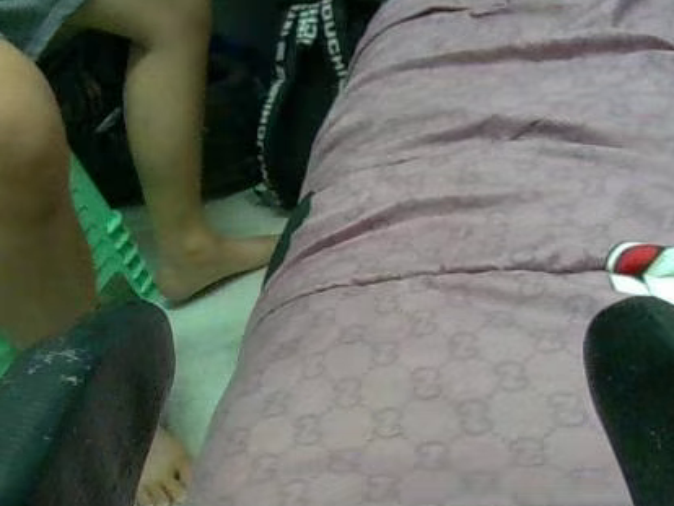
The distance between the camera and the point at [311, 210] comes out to 0.433 m.
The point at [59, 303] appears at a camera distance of 0.656 m.
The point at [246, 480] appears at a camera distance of 0.256 m.
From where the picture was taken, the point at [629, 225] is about 0.319 m away.
